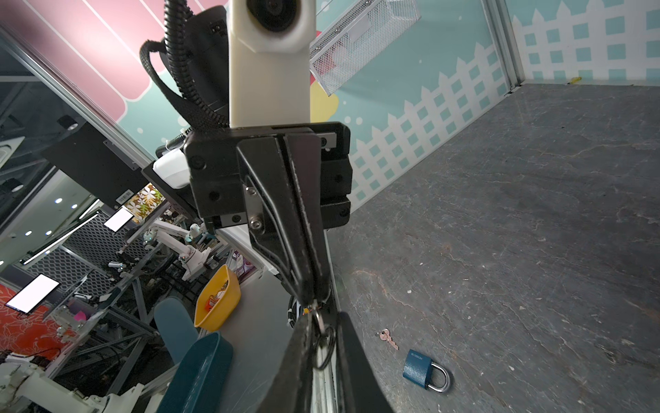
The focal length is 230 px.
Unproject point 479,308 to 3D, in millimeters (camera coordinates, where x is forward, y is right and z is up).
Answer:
(350, 236, -158)

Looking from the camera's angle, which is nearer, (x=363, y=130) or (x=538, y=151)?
(x=538, y=151)

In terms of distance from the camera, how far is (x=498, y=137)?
57.0 cm

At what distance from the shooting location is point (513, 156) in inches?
19.79

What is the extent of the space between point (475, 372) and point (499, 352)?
0.131 feet

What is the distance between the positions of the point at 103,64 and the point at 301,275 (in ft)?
2.75

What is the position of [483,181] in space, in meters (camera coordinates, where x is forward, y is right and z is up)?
(0.507, 0.349, 0.034)

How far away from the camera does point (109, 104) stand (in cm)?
63.0

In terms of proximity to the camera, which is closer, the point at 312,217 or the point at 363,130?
the point at 312,217

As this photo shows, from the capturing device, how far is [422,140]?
0.77m

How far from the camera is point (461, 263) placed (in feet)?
1.36

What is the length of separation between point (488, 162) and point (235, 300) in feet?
2.68

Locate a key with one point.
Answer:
[320,323]

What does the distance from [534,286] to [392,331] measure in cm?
22.2

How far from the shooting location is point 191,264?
4.220 feet

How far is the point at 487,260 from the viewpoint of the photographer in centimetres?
39.0

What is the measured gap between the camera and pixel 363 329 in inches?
17.60

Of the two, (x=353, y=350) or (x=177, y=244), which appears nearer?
(x=353, y=350)
